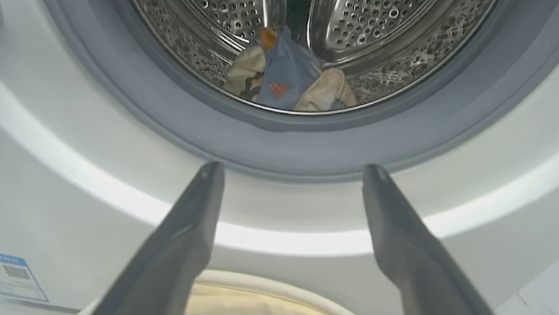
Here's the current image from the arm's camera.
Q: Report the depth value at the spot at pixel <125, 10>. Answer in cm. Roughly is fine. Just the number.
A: 27
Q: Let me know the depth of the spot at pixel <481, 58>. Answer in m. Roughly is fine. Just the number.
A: 0.24
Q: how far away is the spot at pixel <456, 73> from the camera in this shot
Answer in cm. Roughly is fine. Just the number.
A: 27
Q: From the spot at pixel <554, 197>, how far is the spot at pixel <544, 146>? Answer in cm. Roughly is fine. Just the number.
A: 5
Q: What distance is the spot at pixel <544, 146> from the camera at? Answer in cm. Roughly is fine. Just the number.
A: 26
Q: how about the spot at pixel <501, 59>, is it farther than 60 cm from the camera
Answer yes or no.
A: no
